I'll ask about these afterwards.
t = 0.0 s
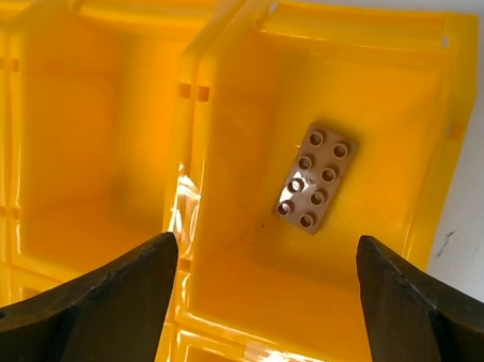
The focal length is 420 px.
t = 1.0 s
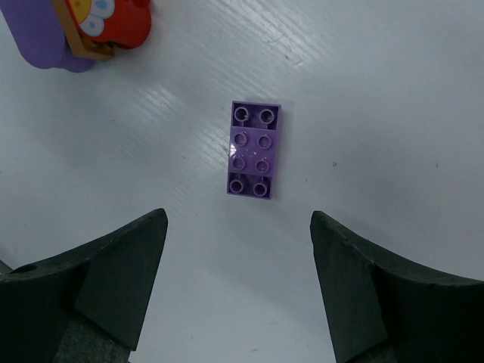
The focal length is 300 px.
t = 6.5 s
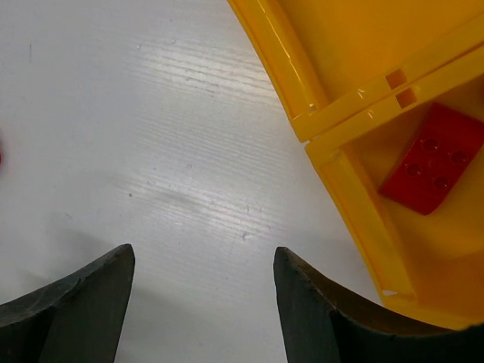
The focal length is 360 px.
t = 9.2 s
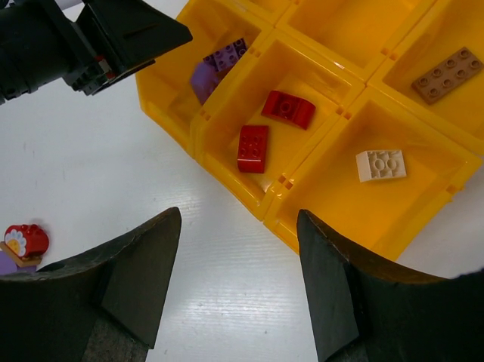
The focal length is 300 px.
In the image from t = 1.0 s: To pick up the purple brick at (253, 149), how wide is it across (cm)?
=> Roughly 3.2 centimetres.
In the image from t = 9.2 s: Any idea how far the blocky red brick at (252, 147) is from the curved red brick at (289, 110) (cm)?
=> 6.4 centimetres
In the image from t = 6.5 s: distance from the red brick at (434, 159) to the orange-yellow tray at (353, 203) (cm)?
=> About 5.1 centimetres.
